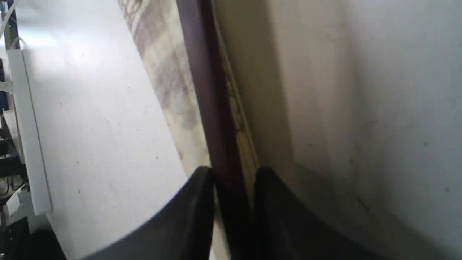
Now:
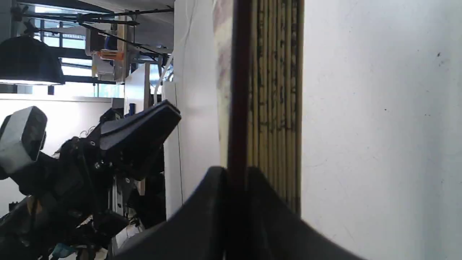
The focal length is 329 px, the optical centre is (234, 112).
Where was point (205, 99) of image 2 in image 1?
[45, 82]
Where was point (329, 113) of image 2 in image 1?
[123, 142]
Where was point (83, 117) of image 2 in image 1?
out of view
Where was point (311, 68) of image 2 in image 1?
[107, 87]
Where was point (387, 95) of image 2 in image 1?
[155, 144]
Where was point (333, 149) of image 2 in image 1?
[129, 182]
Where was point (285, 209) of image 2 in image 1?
on the gripper
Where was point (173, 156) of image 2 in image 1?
[31, 137]
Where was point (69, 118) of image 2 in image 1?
out of view
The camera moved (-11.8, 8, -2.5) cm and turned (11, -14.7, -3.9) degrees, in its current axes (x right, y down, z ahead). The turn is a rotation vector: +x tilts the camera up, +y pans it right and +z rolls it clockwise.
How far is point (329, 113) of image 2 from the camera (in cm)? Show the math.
Same point in image 1: (123, 142)
Lens distortion: small
Without the rotation = (123, 142) rotated by (-11, 14.7, 3.9) degrees = (205, 200)
Shift in x = 205 - 329 = -124 px
Pixels from centre = 205 - 234 = -29 px
Depth = (focal length * move right - pixels from centre * move ahead) / shift = (329 * (-11.8) - (-29) * (-2.5)) / (-124) = (-3882.2 - 72.5) / (-124) = -3954.7 / (-124) = 31.9 cm
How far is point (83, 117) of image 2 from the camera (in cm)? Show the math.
Same point in image 1: out of view, so can't triangulate
Depth ≈ 457.7 cm
